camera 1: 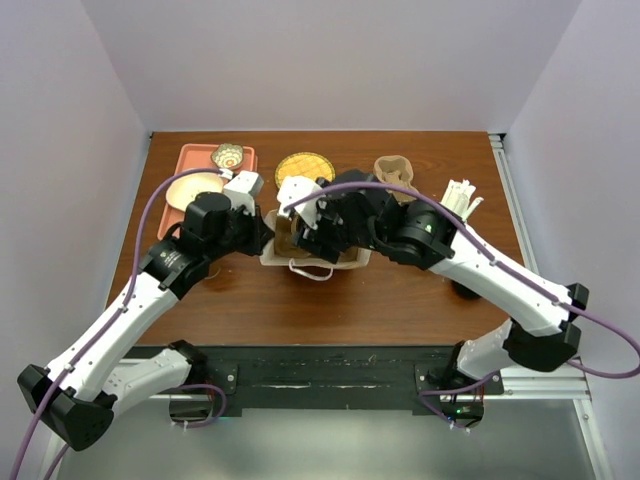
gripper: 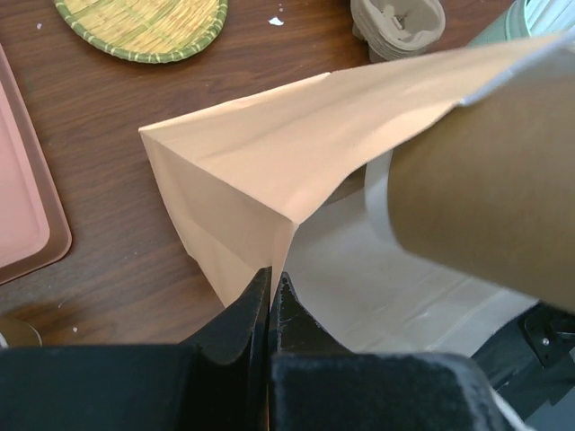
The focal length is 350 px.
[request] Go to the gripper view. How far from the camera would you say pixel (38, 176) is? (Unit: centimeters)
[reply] 31.0
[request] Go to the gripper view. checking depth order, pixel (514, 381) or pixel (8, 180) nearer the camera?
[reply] pixel (8, 180)
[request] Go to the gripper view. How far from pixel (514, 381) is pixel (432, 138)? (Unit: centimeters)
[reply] 46.3
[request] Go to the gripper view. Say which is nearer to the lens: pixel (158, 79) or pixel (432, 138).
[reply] pixel (432, 138)
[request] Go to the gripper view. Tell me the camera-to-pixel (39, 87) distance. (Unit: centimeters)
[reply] 34.8
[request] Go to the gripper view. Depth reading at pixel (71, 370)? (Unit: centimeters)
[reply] 3.2
